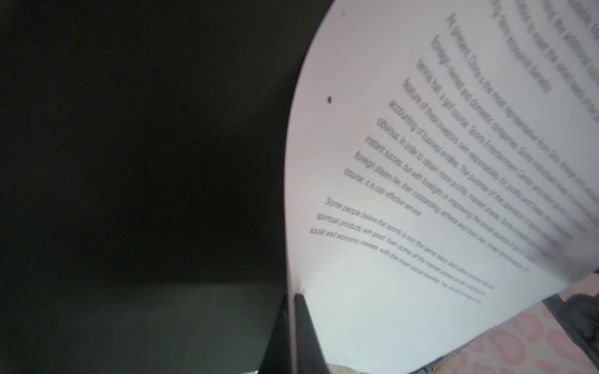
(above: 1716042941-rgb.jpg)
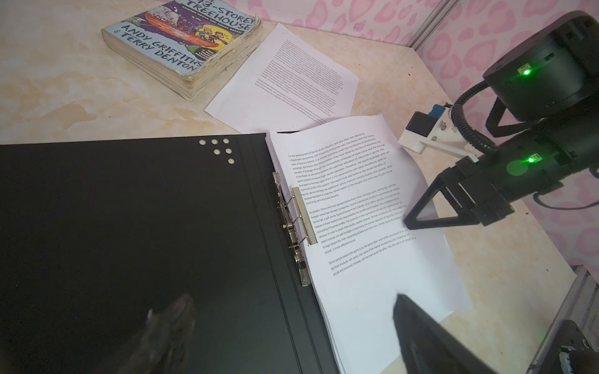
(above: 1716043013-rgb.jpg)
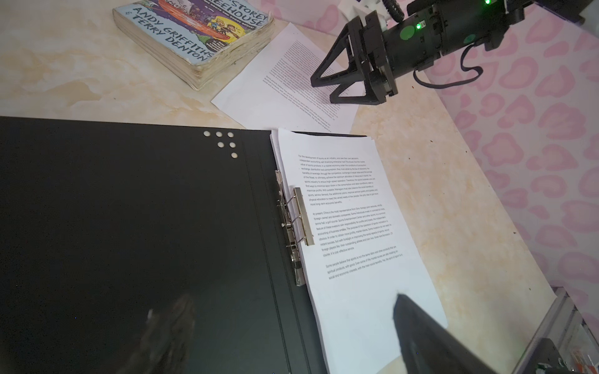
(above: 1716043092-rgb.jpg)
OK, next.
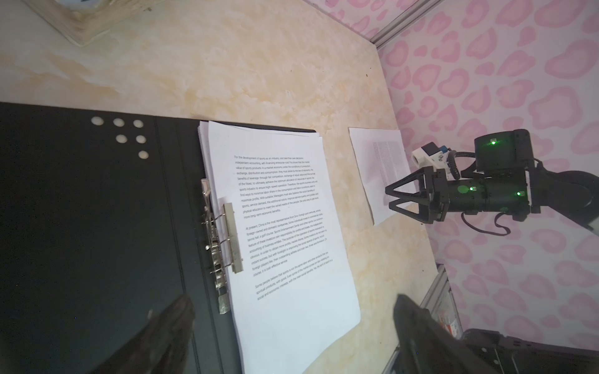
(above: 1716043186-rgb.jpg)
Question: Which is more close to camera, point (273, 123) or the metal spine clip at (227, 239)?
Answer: the metal spine clip at (227, 239)

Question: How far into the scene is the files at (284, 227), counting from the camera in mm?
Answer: 294 millimetres

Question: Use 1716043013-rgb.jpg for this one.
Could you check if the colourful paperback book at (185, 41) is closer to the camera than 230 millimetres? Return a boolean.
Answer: false

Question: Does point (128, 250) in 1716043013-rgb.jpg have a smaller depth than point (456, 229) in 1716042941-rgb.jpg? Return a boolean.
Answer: false

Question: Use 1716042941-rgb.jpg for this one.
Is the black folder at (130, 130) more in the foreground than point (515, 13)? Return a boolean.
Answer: true

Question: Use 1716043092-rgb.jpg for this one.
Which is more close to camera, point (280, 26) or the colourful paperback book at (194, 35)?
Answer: the colourful paperback book at (194, 35)

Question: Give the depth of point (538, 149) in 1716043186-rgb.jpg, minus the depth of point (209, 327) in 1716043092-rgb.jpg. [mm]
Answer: 319 millimetres

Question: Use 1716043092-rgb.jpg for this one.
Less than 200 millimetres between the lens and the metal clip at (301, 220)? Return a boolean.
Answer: false

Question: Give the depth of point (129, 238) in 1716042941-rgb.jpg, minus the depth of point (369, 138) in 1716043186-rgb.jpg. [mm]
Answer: -462 millimetres

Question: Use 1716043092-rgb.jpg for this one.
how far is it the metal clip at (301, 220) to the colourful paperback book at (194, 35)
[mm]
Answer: 277 millimetres

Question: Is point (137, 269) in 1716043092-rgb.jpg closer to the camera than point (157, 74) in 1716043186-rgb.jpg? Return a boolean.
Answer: true

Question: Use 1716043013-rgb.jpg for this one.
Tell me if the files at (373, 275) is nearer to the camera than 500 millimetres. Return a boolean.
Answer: true

